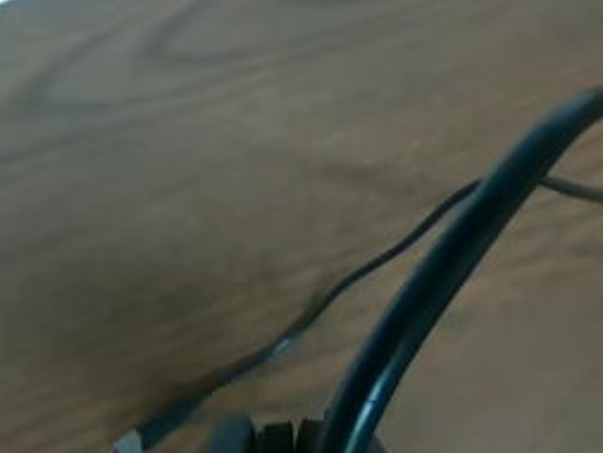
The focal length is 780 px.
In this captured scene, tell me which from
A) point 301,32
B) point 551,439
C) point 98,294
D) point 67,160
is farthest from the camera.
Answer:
point 301,32

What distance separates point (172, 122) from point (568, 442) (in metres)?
0.28

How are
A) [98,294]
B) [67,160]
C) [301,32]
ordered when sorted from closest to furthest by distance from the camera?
1. [98,294]
2. [67,160]
3. [301,32]

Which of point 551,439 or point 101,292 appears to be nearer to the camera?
point 551,439

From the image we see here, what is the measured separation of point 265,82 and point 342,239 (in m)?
0.12

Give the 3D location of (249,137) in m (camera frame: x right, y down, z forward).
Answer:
(-0.031, -0.054, 0.458)

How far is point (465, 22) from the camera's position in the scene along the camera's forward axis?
0.49 m

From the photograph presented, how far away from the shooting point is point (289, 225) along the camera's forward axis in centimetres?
42.6

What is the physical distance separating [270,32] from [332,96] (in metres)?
0.07

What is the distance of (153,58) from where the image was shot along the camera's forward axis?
496 mm

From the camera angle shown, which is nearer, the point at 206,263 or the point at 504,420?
the point at 504,420

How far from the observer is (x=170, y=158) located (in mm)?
455

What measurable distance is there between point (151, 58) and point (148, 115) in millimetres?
47

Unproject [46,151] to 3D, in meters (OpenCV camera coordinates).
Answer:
(-0.155, -0.046, 0.466)

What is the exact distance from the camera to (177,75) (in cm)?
48.7

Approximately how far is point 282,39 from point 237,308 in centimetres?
18.8

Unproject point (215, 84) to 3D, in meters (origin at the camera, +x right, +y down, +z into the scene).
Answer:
(-0.054, -0.089, 0.481)

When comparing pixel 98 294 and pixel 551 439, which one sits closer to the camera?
pixel 551 439

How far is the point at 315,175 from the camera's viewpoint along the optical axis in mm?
441

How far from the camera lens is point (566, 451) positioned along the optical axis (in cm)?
35.5

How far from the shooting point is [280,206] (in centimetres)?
43.3

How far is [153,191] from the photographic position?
0.44 m

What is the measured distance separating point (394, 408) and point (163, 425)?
0.11 metres
